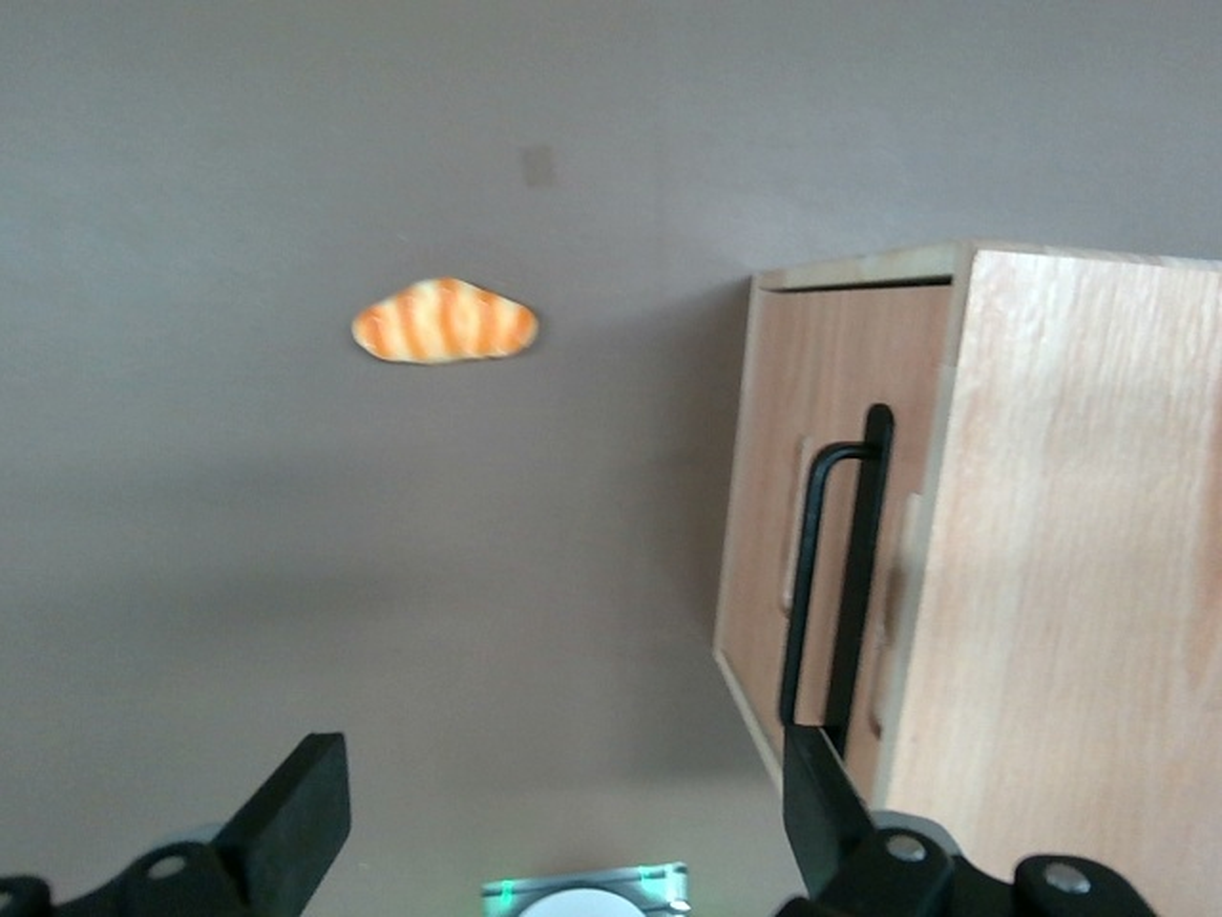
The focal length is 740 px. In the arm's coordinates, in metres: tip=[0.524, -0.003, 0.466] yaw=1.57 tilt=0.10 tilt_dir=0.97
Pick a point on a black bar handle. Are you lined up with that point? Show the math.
Black bar handle: pixel (858, 577)
Where the gripper would land: (552, 411)
Offset right in the picture ≈ 0.154 m
Offset up in the picture ≈ -0.052 m
Picture right, in the arm's axes = (cos(yaw), sin(yaw)) = (cos(1.57), sin(1.57)) = (0.001, 1.000)
Picture up, in the arm's axes = (-sin(yaw), cos(yaw)) = (-1.000, 0.001)
Move = offset right × picture right + offset up × picture up = 0.154 × (0.001, 1.000) + (-0.052) × (-1.000, 0.001) = (0.052, 0.154) m
Target = tip + move = (0.524, -0.003) + (0.052, 0.154) = (0.576, 0.151) m
Length of the move = √(0.052² + 0.154²) = 0.163 m
Lined up (within 0.02 m)? 0.163 ≥ 0.02, so no
